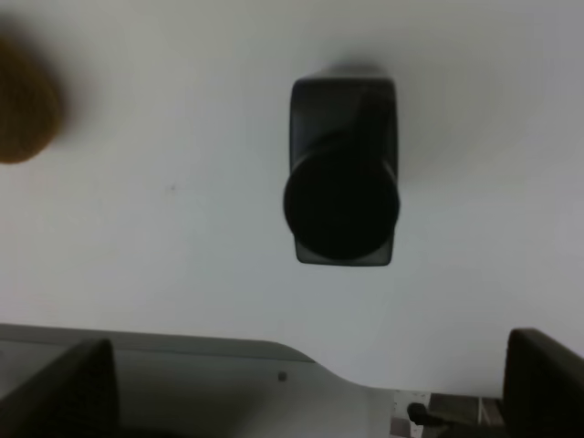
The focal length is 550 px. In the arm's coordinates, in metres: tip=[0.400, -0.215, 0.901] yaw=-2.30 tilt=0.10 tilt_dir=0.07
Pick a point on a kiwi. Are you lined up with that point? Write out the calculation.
Kiwi: pixel (29, 102)
Where the gripper would land: (322, 175)
Offset right in the image ≈ -0.139 m
Offset up in the image ≈ 0.039 m
Image right, in the arm's axes = (cos(yaw), sin(yaw)) = (cos(-2.30), sin(-2.30)) = (-0.666, -0.746)
Image up, in the arm's axes = (-sin(yaw), cos(yaw)) = (0.746, -0.666)
Move = offset right × image right + offset up × image up = -0.139 × (-0.666, -0.746) + 0.039 × (0.746, -0.666) = (0.122, 0.078) m
Target = tip + move = (0.400, -0.215) + (0.122, 0.078) = (0.522, -0.137) m
Length of the move = √(0.122² + 0.078²) = 0.145 m
Lined up (within 0.02 m)? 0.145 ≥ 0.02, so no
